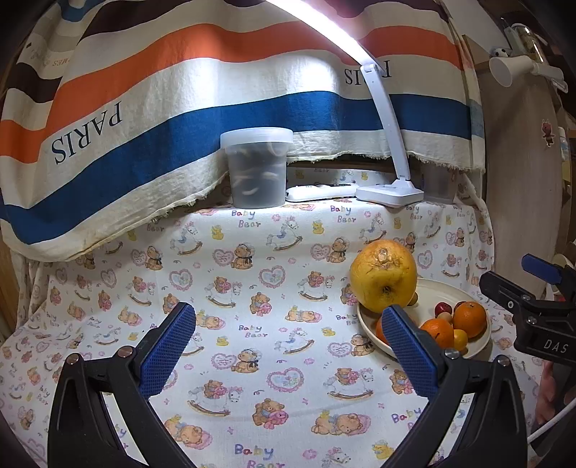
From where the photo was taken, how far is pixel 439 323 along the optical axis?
181 mm

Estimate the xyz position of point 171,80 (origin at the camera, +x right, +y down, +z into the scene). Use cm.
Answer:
(-14.3, -19.9, 19.3)

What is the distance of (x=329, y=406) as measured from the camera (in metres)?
0.153

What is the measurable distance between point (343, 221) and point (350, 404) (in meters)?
0.228

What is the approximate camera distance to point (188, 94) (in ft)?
0.686

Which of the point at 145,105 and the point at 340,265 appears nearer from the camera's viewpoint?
the point at 145,105

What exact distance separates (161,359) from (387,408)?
0.617ft

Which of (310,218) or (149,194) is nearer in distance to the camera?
(149,194)

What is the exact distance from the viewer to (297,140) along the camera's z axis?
317mm

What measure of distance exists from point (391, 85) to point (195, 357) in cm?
48.4

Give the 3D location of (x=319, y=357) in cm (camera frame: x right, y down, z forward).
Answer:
(3.6, 12.9, 21.7)

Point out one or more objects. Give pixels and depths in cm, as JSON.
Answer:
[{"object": "striped curtain", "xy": [143, 107], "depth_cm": 19.4}, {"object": "tabletop", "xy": [251, 288], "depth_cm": 30.2}, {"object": "lidded plastic tub", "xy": [257, 167], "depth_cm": 27.5}]

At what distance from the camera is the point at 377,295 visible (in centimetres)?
23.2

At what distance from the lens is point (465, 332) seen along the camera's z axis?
17.8 centimetres

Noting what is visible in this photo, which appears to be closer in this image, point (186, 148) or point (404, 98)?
point (186, 148)

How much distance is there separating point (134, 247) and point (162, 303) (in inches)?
3.63

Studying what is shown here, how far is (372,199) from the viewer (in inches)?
12.60

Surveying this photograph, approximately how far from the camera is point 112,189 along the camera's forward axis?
20.7 cm
